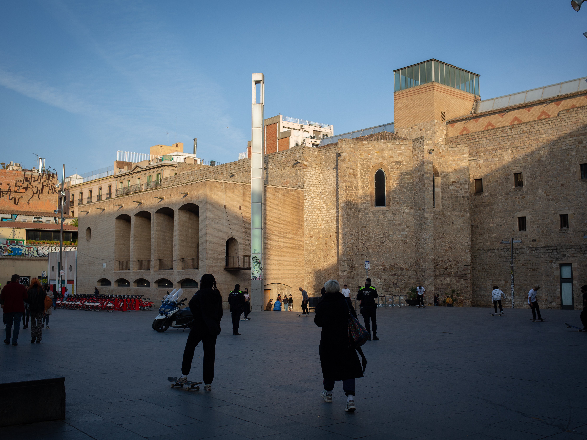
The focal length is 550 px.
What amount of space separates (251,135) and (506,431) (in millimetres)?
29934

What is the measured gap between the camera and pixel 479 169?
3714 cm

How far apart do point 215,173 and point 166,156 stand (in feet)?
59.6

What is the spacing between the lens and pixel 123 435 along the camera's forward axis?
214 inches

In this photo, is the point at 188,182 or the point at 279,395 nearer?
the point at 279,395

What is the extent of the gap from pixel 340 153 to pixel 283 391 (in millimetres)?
30524

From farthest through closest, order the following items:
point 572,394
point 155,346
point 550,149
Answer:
1. point 550,149
2. point 155,346
3. point 572,394

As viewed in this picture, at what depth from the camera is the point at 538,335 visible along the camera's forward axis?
15655 millimetres

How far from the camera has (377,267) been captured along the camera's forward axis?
36.7 metres

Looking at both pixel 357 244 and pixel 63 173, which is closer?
pixel 357 244

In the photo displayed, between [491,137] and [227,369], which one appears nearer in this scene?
[227,369]

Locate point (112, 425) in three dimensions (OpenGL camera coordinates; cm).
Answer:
(-188, -214, -577)

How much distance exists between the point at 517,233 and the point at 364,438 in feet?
107

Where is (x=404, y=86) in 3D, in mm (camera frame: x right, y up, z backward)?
(8214, 9894, -40895)

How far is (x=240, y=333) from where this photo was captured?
1752cm

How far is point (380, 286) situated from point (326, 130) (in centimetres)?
4200

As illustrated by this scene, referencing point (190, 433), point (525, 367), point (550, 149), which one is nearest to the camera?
point (190, 433)

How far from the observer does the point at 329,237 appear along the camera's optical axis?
38.7 meters

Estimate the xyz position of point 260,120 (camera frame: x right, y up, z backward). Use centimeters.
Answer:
(-204, 606, -3374)

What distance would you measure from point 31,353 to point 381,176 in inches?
1140

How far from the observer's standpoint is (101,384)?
8151 mm

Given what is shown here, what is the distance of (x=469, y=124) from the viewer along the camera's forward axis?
38793 mm

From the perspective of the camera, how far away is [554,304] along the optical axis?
108 feet
